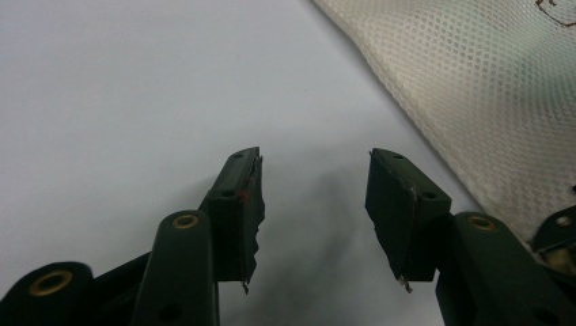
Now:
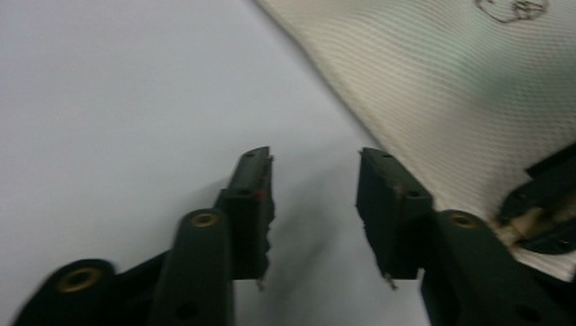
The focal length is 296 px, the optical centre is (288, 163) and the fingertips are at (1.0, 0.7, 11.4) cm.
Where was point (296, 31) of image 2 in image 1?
[348, 26]
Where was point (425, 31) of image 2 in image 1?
[483, 31]
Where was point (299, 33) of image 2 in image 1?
[351, 27]
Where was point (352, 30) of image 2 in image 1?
[406, 27]
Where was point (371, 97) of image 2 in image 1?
[423, 95]
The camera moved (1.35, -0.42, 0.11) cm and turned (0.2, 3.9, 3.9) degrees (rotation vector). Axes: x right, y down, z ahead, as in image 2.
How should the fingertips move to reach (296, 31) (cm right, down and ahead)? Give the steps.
Same point in image 1: (348, 26)
Lens distortion: small
With the camera's turn undone = (348, 26) rotated by (-0.2, -3.9, -3.9) degrees = (318, 26)
Disparity in x = 318 - 296 = 22 px
Pixels from centre = 318 - 288 = 30 px
Depth = (focal length × move right - pixels from centre × move ahead) / disparity = (296 × 1.35 - 30 × 0.11) / 22 = (399.6 - 3.3) / 22 = 396.3 / 22 = 18.0 cm
Right of the camera = (x - centre x) × depth / focal length = (296 - 288) × 18.0 / 296 = 0.5 cm
Down from the camera = (y - centre y) × depth / focal length = (31 - 163) × 18.0 / 296 = -8.0 cm
From the fingertips = (right, down, depth) - fingertips = (0.5, -8.0, 18.0) - (1.0, 0.7, 11.4) = (-0.5, -8.7, 6.6) cm
Between the fingers? no
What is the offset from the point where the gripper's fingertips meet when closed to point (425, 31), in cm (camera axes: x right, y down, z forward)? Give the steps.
Same point in image 1: (483, 31)
Lens distortion: small
With the camera's turn undone = (483, 31) rotated by (-0.2, -3.9, -3.9) degrees = (446, 26)
Disparity in x = 446 - 425 = 21 px
Pixels from centre = 446 - 288 = 158 px
Depth = (focal length × move right - pixels from centre × move ahead) / disparity = (296 × 1.35 - 158 × 0.11) / 21 = (399.6 - 17.38) / 21 = 382.22 / 21 = 18.2 cm
Right of the camera ≈ 8.6 cm
Down from the camera ≈ -8.2 cm
From the fingertips = (right, down, depth) - fingertips = (8.6, -8.2, 18.2) - (1.0, 0.7, 11.4) = (7.6, -8.9, 6.8) cm
Between the fingers? no
